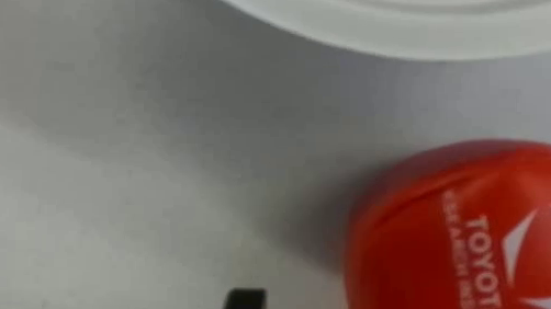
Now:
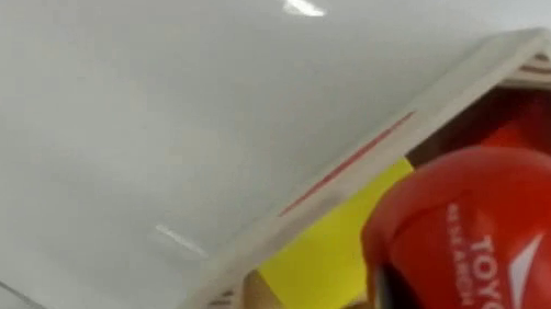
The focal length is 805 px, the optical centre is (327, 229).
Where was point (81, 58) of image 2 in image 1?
out of view
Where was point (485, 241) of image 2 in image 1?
moved
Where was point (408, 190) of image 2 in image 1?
moved
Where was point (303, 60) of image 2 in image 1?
out of view
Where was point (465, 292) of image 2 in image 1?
moved
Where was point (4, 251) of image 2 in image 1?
out of view
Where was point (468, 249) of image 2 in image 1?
moved
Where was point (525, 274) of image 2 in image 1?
moved
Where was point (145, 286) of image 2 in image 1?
out of view
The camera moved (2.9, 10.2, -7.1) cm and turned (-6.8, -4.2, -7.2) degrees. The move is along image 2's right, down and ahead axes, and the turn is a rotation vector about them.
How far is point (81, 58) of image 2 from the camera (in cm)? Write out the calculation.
Match in image 1: out of view, so can't triangulate
Depth by eye ≈ 27.8 cm
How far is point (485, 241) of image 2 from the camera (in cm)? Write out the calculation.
Match in image 1: it moved, so can't triangulate
Depth by eye ≈ 14.7 cm
